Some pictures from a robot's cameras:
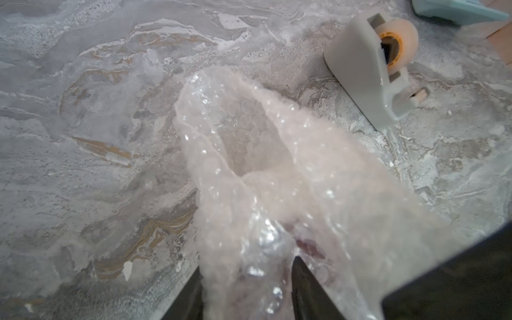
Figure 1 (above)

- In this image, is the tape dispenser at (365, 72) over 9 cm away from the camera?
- yes
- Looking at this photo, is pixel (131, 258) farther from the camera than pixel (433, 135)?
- no
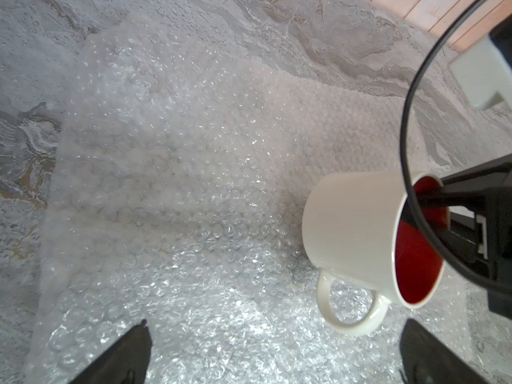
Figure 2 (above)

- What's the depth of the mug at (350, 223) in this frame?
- The depth is 16.2 cm.
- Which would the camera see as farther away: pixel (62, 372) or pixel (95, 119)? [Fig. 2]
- It's pixel (95, 119).
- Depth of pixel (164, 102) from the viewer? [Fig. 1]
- Somewhere near 17.1 cm.
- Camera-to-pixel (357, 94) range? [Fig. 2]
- About 30.9 cm from the camera.
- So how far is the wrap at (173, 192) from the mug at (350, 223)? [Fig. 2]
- About 13.7 cm, straight-line.
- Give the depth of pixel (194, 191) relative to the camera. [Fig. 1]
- Pixel (194, 191) sits about 16.0 cm away.
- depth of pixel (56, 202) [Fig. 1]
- The camera is 13.8 cm from pixel (56, 202).
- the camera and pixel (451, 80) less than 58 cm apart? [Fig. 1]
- yes
